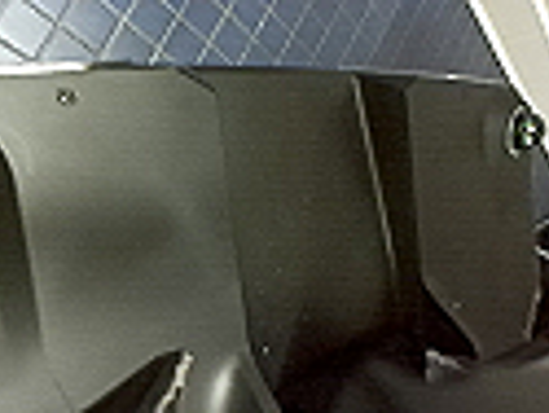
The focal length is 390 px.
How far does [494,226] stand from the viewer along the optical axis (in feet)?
1.54

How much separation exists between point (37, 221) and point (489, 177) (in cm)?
45.1

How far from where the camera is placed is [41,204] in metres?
0.21

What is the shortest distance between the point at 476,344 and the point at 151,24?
0.55 m

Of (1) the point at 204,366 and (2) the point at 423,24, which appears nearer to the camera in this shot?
(1) the point at 204,366

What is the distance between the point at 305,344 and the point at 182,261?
0.17 metres

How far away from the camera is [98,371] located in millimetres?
231

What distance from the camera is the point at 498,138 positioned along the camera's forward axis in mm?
461

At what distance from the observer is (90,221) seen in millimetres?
227

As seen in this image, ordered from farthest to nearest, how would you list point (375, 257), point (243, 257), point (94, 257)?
point (375, 257), point (243, 257), point (94, 257)

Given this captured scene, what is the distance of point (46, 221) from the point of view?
8.41 inches

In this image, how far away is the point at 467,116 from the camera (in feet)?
1.44

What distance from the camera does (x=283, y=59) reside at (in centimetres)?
62.0

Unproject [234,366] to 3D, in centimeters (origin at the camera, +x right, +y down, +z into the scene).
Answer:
(-3.0, 11.9, 28.7)

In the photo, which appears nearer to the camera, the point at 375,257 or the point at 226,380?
the point at 226,380

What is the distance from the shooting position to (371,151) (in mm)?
416

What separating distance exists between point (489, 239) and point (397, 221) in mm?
129

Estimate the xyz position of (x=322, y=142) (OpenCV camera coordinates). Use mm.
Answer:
(44, -59, 371)

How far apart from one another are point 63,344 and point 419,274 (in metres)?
0.34

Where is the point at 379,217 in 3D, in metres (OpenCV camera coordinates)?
(0.109, 0.012, 0.421)

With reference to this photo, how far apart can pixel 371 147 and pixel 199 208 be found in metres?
0.22

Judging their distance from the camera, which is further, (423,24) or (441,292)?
(423,24)

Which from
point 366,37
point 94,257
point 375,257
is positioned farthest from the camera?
point 366,37
